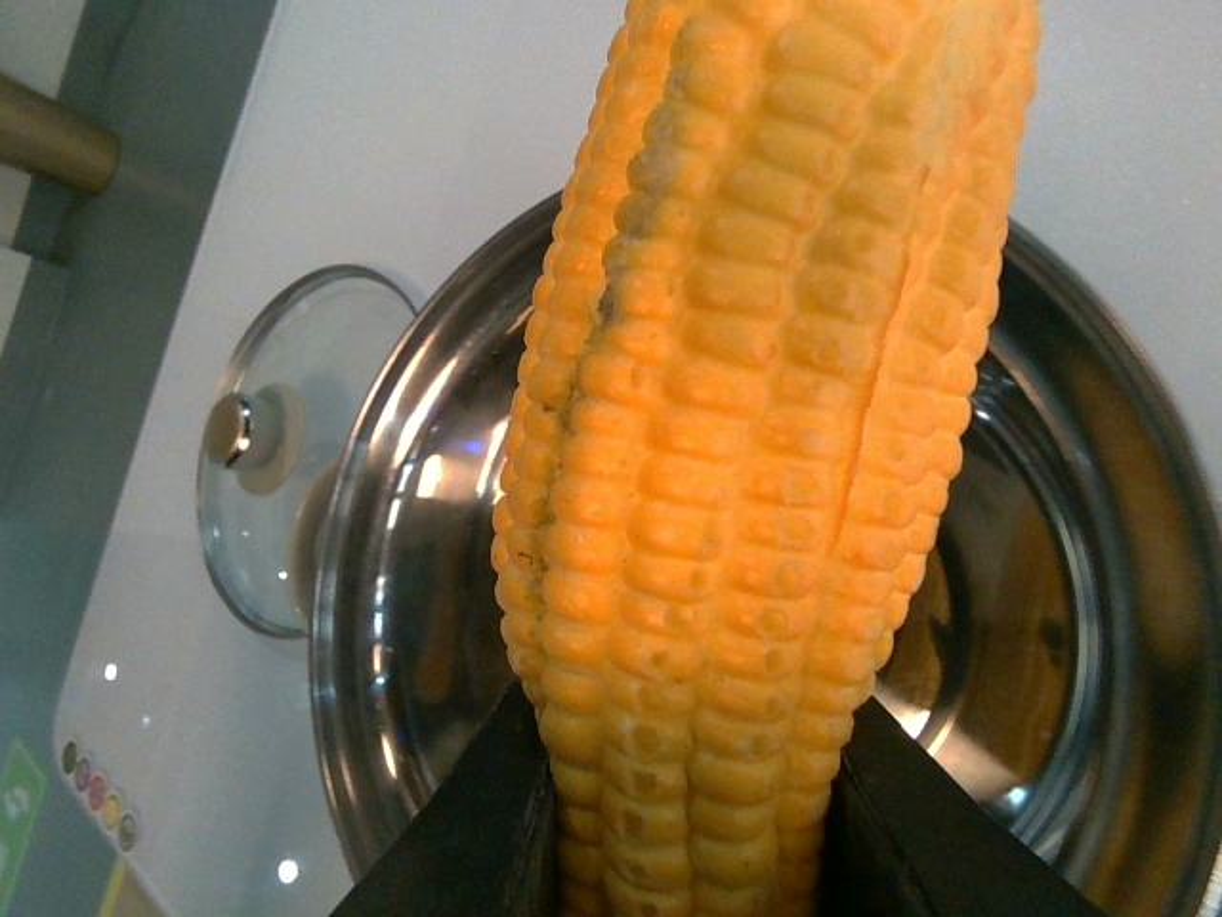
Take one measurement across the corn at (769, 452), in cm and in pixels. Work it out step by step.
True span: about 4.4 cm
Edges: (511, 404), (949, 486)
Span in pixels = sqrt((949 - 511)^2 + (486 - 404)^2) = 446 px
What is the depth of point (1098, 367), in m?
0.141
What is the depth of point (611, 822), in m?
0.071
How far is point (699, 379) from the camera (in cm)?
6.7
